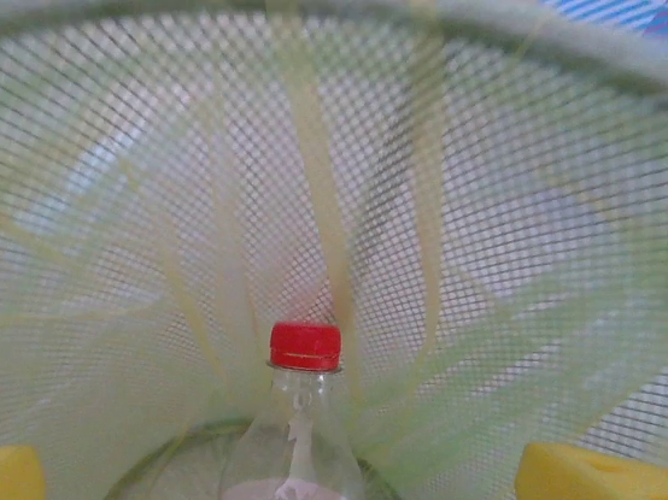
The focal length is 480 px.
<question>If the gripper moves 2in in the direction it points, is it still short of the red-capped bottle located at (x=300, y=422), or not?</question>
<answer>Yes</answer>
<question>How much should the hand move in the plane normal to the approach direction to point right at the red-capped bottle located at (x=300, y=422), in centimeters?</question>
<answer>Right: 1.0cm, then down: 6.3cm</answer>
